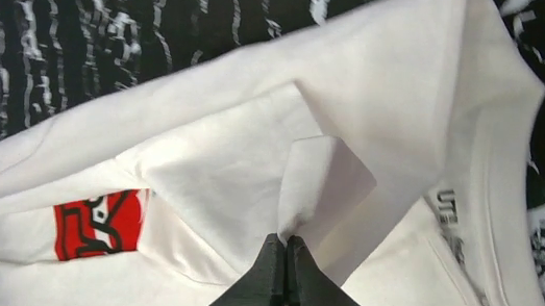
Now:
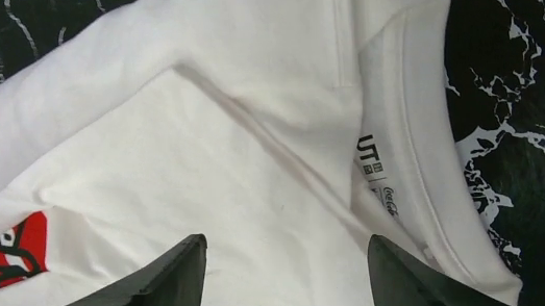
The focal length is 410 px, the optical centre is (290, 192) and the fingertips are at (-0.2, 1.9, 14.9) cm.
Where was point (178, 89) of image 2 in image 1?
[287, 113]
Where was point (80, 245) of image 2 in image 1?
[168, 233]
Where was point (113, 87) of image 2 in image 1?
[232, 105]
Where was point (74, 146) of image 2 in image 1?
[184, 136]
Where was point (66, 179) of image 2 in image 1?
[167, 163]
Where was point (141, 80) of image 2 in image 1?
[257, 100]
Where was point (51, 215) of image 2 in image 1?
[146, 201]
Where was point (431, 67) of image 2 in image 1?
[517, 144]
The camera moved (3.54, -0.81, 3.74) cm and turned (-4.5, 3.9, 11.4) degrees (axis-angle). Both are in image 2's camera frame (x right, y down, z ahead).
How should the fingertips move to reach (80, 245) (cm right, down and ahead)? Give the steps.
In image 1: (168, 233)
Lens distortion: small
With the camera's turn undone = (168, 233) rotated by (4.5, -3.9, -11.4) degrees = (146, 228)
Parallax in x = 146 - 80 = 66 px
Pixels from centre = 146 - 290 = -144 px
Depth = (focal length * move right - pixels from centre * move ahead) / parallax = (410 * 3.54 - (-144) * 3.74) / 66 = (1451.4 - (-538.56)) / 66 = 1989.96 / 66 = 30.2 cm
Right of the camera = (x - centre x) * depth / focal length = (80 - 290) * 30.2 / 410 = -15.5 cm
Down from the camera = (y - centre y) * depth / focal length = (245 - 192) * 30.2 / 410 = 3.9 cm
From the fingertips = (right, down, depth) - fingertips = (-15.5, 3.9, 30.2) - (-0.2, 1.9, 14.9) = (-15.3, 2.0, 15.3) cm
If I closed now, would that point be between the fingertips? no
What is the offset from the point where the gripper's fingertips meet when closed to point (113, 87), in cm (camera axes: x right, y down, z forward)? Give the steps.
In image 1: (232, 105)
Lens distortion: small
With the camera's turn undone = (232, 105) rotated by (4.5, -3.9, -11.4) degrees = (182, 86)
Parallax in x = 182 - 113 = 69 px
Pixels from centre = 182 - 290 = -108 px
Depth = (focal length * move right - pixels from centre * move ahead) / parallax = (410 * 3.54 - (-108) * 3.74) / 69 = (1451.4 - (-403.92)) / 69 = 1855.32 / 69 = 26.9 cm
Right of the camera = (x - centre x) * depth / focal length = (113 - 290) * 26.9 / 410 = -11.6 cm
Down from the camera = (y - centre y) * depth / focal length = (87 - 192) * 26.9 / 410 = -6.9 cm
From the fingertips = (right, down, depth) - fingertips = (-11.6, -6.9, 26.9) - (-0.2, 1.9, 14.9) = (-11.4, -8.8, 12.0) cm
If I closed now, would that point be between the fingertips? no
